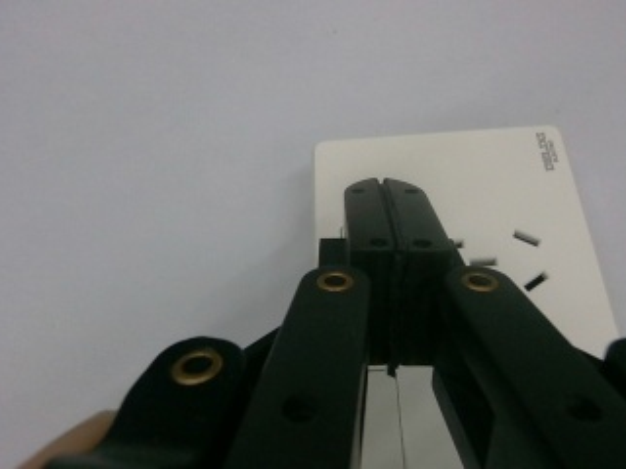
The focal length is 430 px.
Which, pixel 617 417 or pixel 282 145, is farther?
pixel 282 145

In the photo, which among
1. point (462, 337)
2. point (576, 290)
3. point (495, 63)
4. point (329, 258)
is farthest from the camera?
point (495, 63)

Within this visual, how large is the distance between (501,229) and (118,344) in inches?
5.58

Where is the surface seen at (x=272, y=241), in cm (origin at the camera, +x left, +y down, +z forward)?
(1.5, 0.3, 16.9)

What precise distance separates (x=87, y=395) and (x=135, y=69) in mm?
153

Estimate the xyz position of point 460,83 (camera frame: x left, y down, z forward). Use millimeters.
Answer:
(-66, -68, 185)

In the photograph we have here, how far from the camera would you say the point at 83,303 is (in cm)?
17.1

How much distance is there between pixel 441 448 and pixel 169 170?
15.1 cm

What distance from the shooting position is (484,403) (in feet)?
0.22

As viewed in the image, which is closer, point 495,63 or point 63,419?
point 63,419

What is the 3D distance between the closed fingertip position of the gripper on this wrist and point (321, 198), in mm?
42

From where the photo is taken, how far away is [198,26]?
224mm

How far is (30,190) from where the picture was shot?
19.8 centimetres

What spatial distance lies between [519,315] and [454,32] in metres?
0.17

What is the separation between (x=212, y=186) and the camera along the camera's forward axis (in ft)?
0.60

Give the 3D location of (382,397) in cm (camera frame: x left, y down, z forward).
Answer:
(-2.0, 4.6, 11.8)

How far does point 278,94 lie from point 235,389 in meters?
0.16

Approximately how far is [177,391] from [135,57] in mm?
210

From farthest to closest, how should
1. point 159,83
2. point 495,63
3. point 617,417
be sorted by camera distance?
1. point 159,83
2. point 495,63
3. point 617,417

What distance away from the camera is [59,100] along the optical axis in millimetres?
218

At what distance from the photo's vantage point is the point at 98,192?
191mm

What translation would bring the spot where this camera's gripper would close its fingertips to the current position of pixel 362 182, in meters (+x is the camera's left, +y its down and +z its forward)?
(0.005, -0.017, 0.014)

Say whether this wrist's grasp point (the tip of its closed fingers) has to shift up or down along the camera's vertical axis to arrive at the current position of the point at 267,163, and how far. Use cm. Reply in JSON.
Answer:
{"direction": "up", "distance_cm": 3.3}

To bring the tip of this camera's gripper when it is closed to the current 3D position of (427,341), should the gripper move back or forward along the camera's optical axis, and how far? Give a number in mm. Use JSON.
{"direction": "back", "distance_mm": 23}

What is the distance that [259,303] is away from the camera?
16.0 centimetres

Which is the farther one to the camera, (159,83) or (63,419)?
(159,83)

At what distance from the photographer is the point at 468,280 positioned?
78mm
